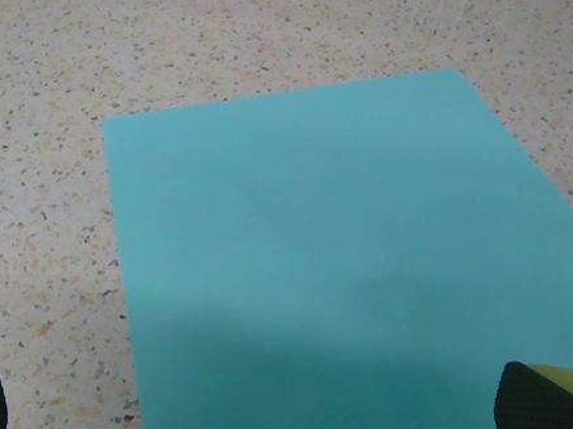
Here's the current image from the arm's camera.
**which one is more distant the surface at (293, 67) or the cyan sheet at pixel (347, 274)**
The surface at (293, 67)

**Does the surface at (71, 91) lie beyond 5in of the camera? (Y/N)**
Y

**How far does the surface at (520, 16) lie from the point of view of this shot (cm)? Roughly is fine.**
33cm

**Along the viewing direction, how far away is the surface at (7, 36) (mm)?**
271mm

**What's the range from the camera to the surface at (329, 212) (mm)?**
218mm

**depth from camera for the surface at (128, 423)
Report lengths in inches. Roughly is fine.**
6in

